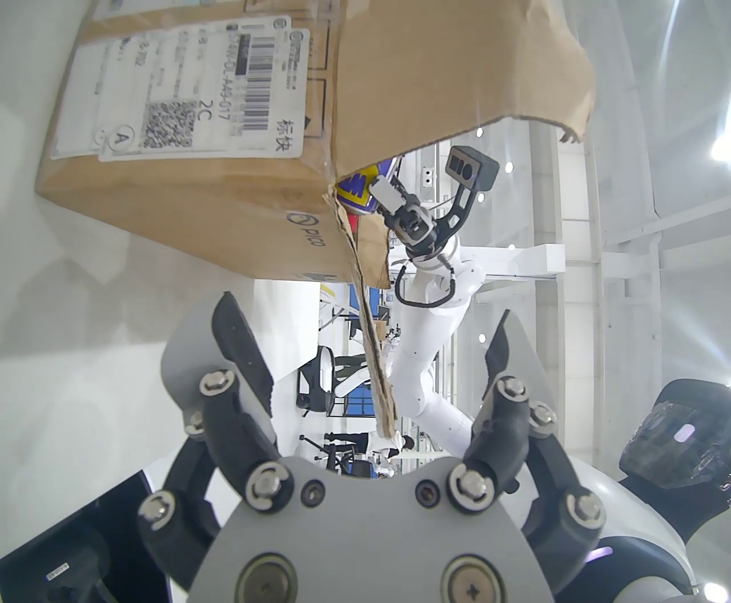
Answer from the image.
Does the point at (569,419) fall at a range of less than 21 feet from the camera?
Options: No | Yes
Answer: Yes
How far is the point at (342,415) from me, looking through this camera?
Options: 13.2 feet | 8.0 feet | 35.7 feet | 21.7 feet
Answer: 13.2 feet
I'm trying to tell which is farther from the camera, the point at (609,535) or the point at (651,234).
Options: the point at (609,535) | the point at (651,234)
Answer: the point at (651,234)
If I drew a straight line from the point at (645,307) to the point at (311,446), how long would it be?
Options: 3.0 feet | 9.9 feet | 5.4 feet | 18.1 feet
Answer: 18.1 feet
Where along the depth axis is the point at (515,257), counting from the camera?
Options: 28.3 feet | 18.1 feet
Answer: 18.1 feet
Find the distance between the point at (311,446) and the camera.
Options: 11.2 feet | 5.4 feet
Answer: 11.2 feet
